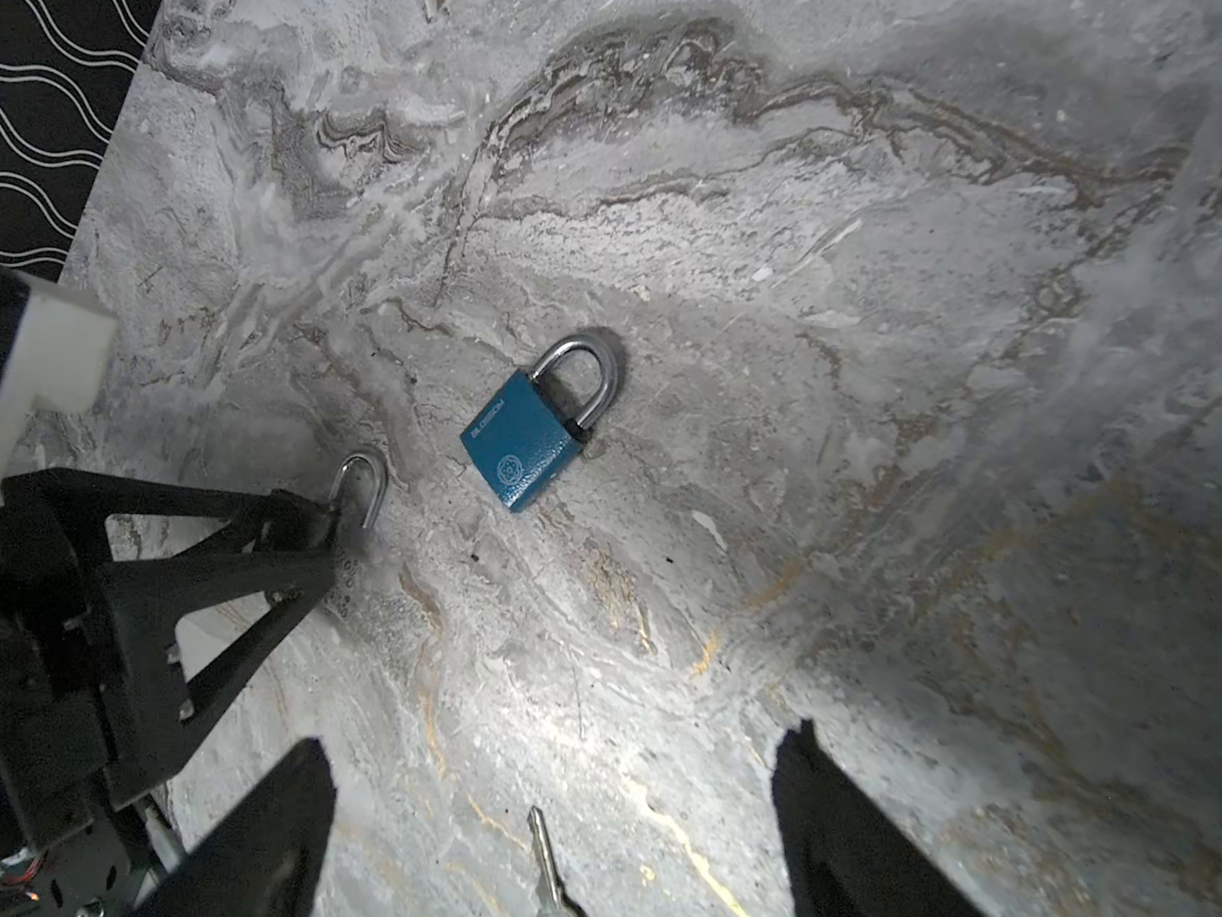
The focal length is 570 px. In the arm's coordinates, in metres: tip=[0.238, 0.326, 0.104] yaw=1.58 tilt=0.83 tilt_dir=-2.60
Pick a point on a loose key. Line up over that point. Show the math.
Loose key: pixel (544, 858)
Going straight down, the gripper lands at: (694, 682)
Gap right in the image ~ -0.054 m
Gap up in the image ~ -0.056 m
Image right, in the arm's axes = (cos(yaw), sin(yaw)) = (cos(1.58), sin(1.58)) = (-0.009, 1.000)
Image up, in the arm's axes = (-sin(yaw), cos(yaw)) = (-1.000, -0.009)
Move = gap right * image right + gap up * image up = -0.054 * (-0.009, 1.000) + (-0.056) * (-1.000, -0.009) = (0.056, -0.053) m
Goal = tip + move = (0.238, 0.326) + (0.056, -0.053) = (0.294, 0.273) m
Distance to move = sqrt(0.056**2 + (-0.053)**2) = 0.077 m
Lined up before moving (within 0.02 m)? 0.077 >= 0.02, so no
